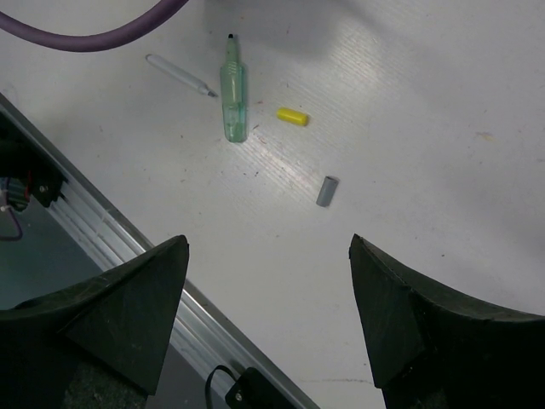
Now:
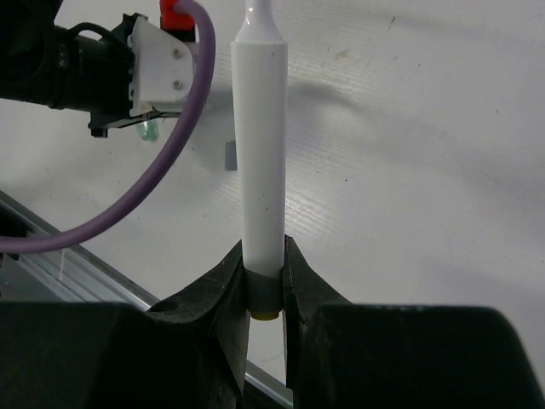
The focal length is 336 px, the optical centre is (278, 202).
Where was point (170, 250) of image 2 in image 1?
[229, 255]
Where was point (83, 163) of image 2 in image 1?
[147, 136]
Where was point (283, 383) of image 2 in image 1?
[316, 403]
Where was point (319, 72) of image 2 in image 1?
[452, 144]
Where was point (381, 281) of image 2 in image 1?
hidden
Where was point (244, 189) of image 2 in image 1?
moved
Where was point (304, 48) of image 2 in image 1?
[443, 113]
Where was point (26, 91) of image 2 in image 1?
moved
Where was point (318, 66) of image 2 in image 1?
[452, 137]
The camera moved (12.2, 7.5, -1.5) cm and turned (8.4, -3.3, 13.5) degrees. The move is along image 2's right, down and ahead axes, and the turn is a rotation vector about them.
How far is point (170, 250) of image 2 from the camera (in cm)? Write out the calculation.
Match in image 1: (229, 255)
Lens distortion: small
Without the rotation = (229, 255) rotated by (-8.4, 3.3, -13.5) degrees = (267, 314)
Disparity in x = 267 − 170 = 97 px
Pixels from centre = 267 − 278 = -11 px
Depth = (focal length × move right − pixels from centre × move ahead) / disparity = (336 × 12.2 − (-11) × (-1.5)) / 97 = (4099.2 − 16.5) / 97 = 4082.7 / 97 = 42.1 cm
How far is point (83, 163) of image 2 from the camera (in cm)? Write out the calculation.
Match in image 1: (147, 136)
Lens distortion: small
Without the rotation = (147, 136) rotated by (-8.4, 3.3, -13.5) degrees = (164, 215)
Disparity in x = 164 − 83 = 81 px
Pixels from centre = 164 − 278 = -114 px
Depth = (focal length × move right − pixels from centre × move ahead) / disparity = (336 × 12.2 − (-114) × (-1.5)) / 81 = (4099.2 − 171) / 81 = 3928.2 / 81 = 48.5 cm
